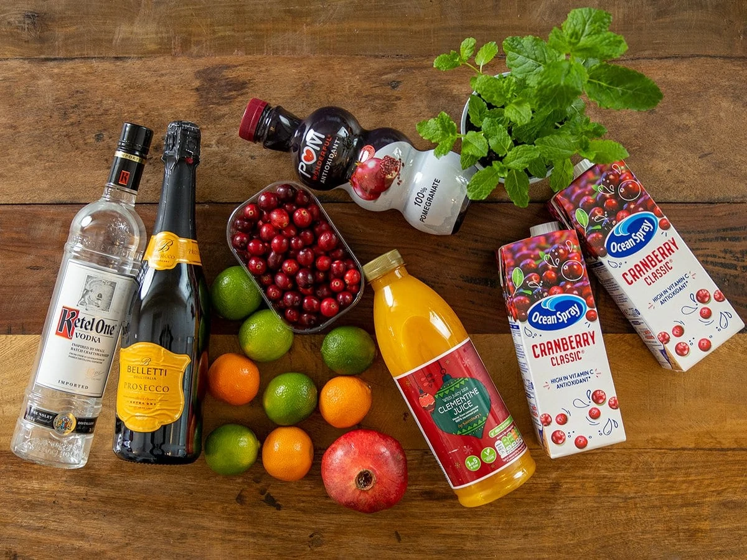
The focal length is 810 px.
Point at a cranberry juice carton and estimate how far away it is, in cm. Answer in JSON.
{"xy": [559, 343], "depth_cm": 73.0}
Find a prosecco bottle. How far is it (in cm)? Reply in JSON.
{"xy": [167, 324], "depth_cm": 72.6}
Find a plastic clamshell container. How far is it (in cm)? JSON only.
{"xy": [255, 280], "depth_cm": 75.6}
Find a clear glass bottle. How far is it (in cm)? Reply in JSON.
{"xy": [85, 317], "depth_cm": 72.6}
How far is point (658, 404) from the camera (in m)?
0.80
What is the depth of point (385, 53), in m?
0.80
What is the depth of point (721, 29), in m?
0.80
